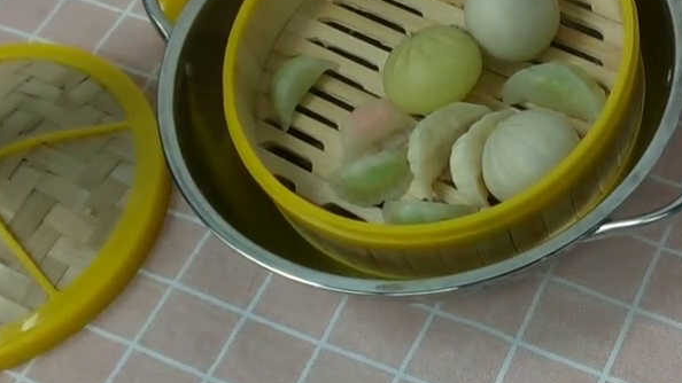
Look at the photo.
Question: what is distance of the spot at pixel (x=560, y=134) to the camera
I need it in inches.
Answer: approx. 19.5 inches

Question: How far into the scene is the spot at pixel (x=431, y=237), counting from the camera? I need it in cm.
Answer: approx. 48.4 centimetres

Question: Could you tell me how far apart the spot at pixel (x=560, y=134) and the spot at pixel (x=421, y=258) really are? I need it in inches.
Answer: approx. 3.5 inches

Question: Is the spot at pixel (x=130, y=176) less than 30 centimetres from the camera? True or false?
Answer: false

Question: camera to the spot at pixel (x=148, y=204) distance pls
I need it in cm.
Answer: approx. 60.2 centimetres

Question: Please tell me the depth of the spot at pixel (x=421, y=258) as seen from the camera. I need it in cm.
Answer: approx. 50.1 centimetres

